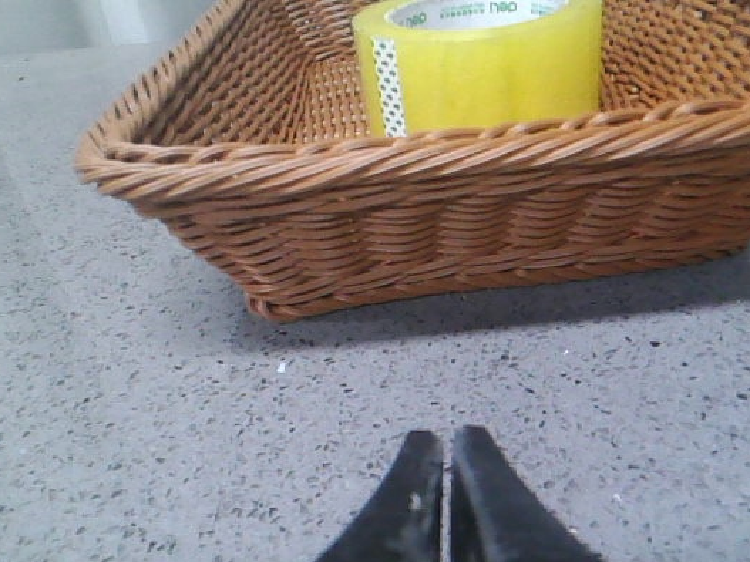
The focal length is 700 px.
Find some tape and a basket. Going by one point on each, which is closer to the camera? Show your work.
Tape: pixel (476, 64), depth ≈ 27.3 cm
Basket: pixel (484, 214), depth ≈ 19.9 cm
Compare the depths: 19.9 < 27.3
Closer to the camera: basket
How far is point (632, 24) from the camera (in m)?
0.370
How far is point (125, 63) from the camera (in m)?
0.547
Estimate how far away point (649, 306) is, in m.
0.226
